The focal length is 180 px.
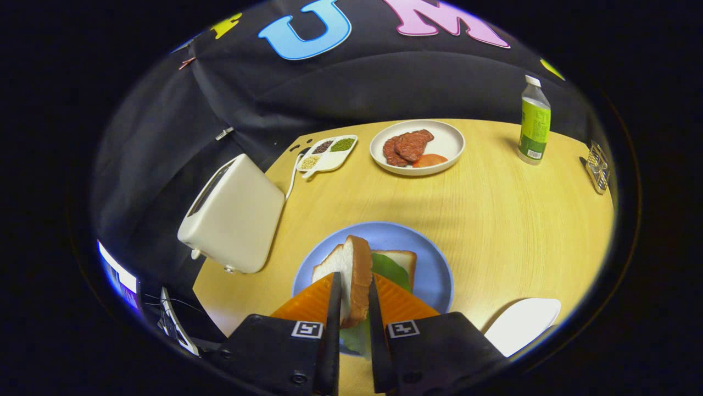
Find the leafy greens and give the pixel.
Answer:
(389, 269)

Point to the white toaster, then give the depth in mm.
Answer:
(233, 214), 247 mm

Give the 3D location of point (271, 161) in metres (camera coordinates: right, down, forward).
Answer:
(-0.466, -0.274, 0.878)

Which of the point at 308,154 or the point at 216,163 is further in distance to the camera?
the point at 216,163

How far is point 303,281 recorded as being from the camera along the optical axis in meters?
0.21

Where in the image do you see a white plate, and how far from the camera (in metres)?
(439, 157), 0.304 metres

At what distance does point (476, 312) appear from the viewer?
13.1cm

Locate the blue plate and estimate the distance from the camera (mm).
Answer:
(434, 275), 177 mm

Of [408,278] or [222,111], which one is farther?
[222,111]

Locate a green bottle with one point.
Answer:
[534, 121]

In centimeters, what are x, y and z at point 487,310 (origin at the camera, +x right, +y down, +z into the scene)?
(14.8, 13.6, 12.6)

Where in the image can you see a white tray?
(522, 324)

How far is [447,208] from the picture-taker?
240 mm

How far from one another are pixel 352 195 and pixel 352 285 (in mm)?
237

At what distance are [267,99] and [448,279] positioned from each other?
87.4 centimetres

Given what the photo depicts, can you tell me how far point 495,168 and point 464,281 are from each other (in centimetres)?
23.3

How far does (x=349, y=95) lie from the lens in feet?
1.60

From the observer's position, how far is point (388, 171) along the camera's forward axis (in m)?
0.34

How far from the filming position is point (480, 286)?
0.15m

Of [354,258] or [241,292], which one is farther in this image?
[241,292]

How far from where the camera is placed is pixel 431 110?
442 mm

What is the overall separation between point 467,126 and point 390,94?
0.828 ft

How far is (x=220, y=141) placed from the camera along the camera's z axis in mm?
653
